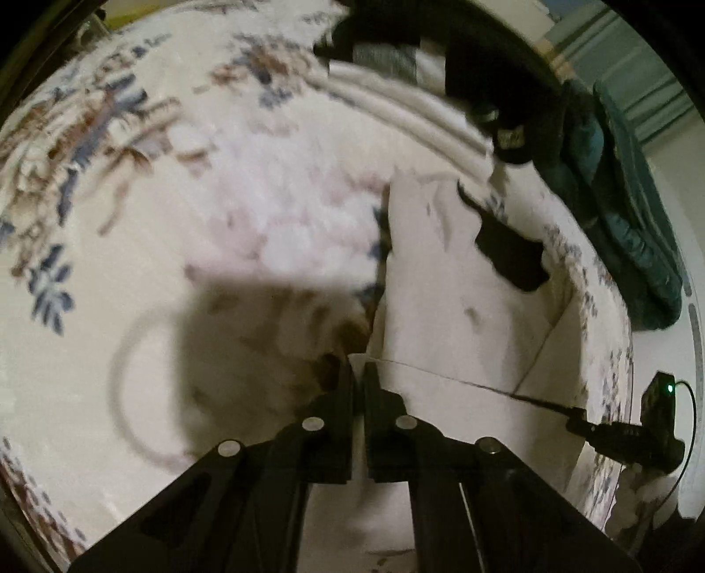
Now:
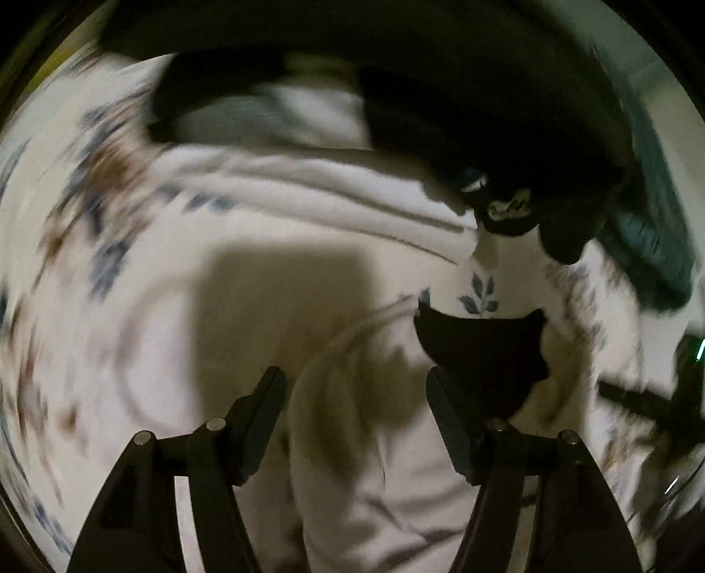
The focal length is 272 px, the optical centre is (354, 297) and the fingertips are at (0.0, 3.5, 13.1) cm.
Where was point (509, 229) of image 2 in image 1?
[512, 158]
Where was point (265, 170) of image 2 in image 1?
[385, 92]
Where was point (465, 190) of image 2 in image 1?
[486, 119]
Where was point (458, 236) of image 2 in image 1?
[482, 158]
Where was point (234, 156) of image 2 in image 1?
[371, 77]
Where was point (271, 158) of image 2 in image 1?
[390, 86]
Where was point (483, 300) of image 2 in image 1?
[497, 210]
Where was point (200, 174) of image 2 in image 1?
[343, 82]
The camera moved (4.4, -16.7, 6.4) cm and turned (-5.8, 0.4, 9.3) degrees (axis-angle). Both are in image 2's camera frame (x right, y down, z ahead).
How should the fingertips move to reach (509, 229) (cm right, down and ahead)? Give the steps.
Same point in image 1: (512, 158)
Lens distortion: too large to triangulate
Estimated depth: about 16.1 cm
Right of the camera: about 10.7 cm
Down from the camera: about -4.7 cm
From the fingertips = (right, down, depth) - fingertips = (10.7, -4.7, 16.1) - (0.0, 3.5, 13.1) = (10.7, -8.2, 3.0) cm
Between the fingers? no
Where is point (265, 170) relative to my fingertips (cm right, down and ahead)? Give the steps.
Same point in image 1: (385, 92)
Lens distortion: too large to triangulate
Estimated depth: about 13.3 cm
Right of the camera: about -5.0 cm
Down from the camera: about -7.0 cm
From the fingertips = (right, down, depth) - fingertips = (-5.0, -7.0, 13.3) - (0.0, 3.5, 13.1) = (-5.0, -10.5, 0.2) cm
Between the fingers? no
